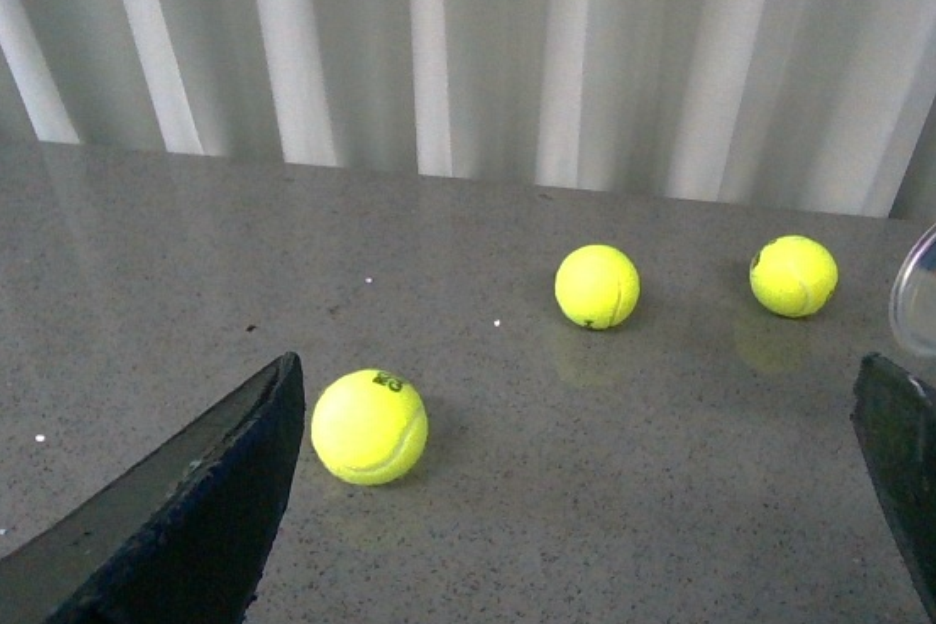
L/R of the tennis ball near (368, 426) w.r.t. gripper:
left
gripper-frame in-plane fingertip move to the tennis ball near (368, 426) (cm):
9 left; 21 down
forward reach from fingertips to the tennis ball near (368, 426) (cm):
20
